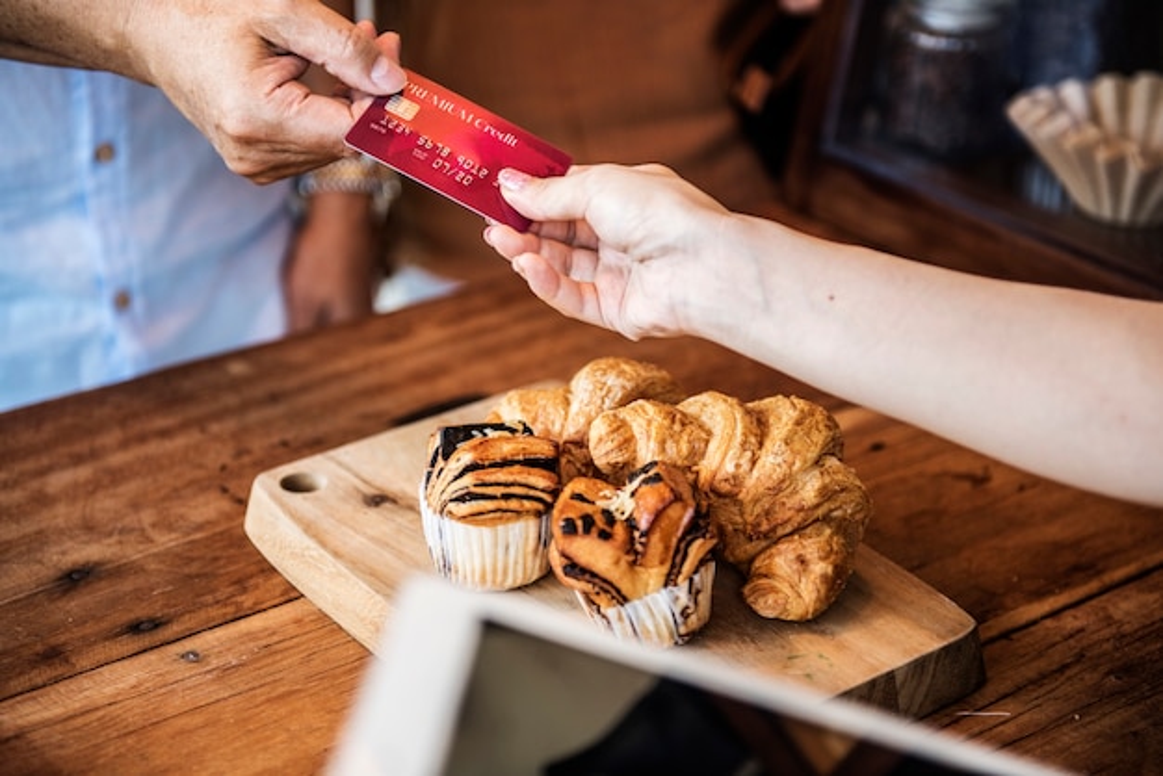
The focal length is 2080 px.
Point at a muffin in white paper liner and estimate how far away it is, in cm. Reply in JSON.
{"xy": [489, 504], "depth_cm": 84.7}
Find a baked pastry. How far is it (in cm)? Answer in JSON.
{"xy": [757, 489], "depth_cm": 86.1}
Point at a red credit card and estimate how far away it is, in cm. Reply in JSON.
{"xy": [454, 147], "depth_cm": 90.4}
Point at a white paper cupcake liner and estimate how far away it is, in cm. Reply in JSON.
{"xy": [660, 611], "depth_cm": 82.6}
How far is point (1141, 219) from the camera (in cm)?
117.7
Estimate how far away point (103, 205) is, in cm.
120.8
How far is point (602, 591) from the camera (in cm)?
82.0
